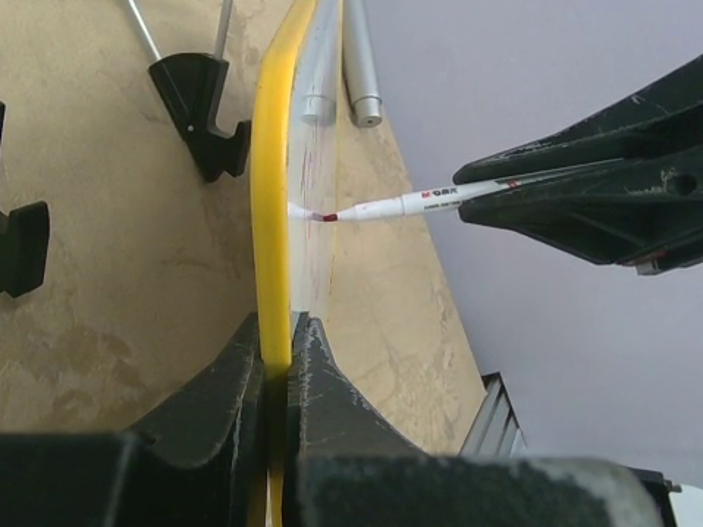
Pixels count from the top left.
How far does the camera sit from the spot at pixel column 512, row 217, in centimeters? approximately 24.7 cm
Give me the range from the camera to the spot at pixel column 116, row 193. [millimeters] approximately 254 mm
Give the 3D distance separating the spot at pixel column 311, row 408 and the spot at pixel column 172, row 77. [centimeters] approximately 25.2 cm
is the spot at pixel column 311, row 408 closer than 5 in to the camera yes
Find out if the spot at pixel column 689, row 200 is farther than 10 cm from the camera yes
